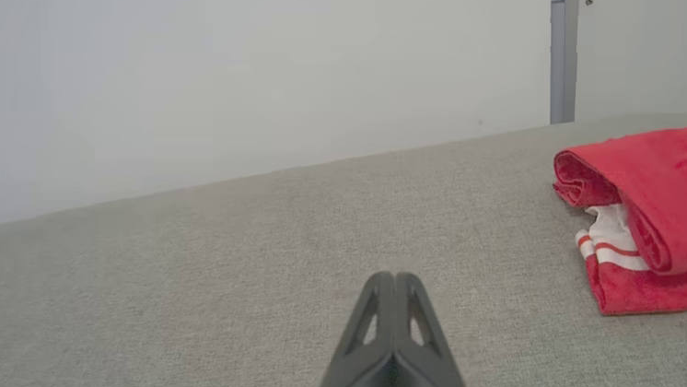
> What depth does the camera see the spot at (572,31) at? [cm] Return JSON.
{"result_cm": 62.6}
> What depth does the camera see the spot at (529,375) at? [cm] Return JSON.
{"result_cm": 20.4}
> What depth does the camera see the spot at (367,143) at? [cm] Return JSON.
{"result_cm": 66.7}
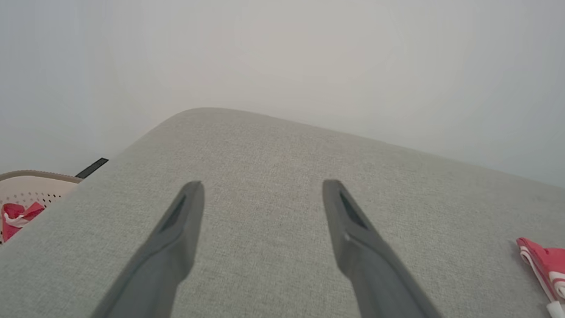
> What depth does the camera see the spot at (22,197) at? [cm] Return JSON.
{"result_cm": 63.7}
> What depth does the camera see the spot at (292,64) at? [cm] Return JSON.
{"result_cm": 64.1}
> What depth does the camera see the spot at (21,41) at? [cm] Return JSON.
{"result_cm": 56.1}
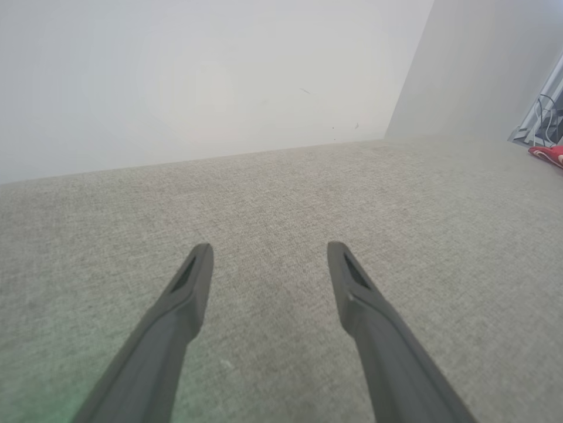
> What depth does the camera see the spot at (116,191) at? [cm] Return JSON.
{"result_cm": 18.6}
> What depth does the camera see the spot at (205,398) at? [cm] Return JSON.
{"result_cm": 9.3}
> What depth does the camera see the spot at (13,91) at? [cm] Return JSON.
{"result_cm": 25.9}
